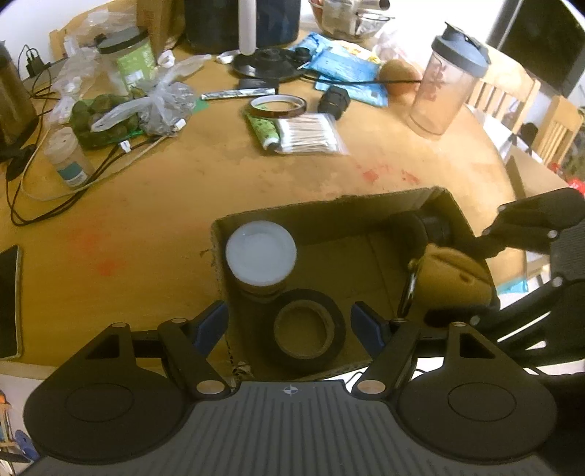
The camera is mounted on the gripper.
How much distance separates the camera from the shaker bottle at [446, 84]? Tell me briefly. Maybe 24.8cm.
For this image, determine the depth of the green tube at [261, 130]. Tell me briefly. It's about 26.7cm away.
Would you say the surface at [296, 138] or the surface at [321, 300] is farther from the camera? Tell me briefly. That's the surface at [296, 138].
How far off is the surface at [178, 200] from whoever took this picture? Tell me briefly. Roughly 24.0cm from the viewpoint.
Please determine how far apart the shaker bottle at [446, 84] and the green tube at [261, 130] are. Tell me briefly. Estimated: 23.3cm.
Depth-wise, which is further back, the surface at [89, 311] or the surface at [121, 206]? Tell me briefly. Looks like the surface at [121, 206].
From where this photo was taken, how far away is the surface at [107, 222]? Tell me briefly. It's about 22.2cm away.
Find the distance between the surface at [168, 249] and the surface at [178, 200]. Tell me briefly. I'd say 5.1cm.
